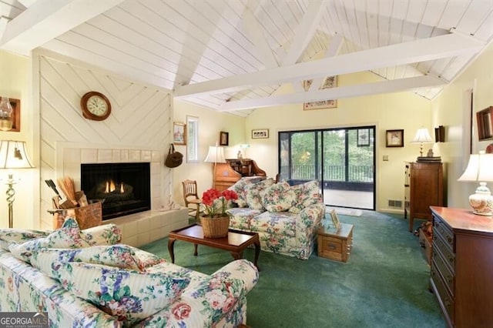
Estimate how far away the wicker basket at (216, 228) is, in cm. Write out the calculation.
Edges: (200, 224), (229, 224)
Actual span ≈ 30.4 cm
Span in the image = 229 - 200 = 29 px
Focal length ≈ 240 px
Distance = focal length * actual span / span in the image = 240 * 30.4 / 29 = 251.6 cm
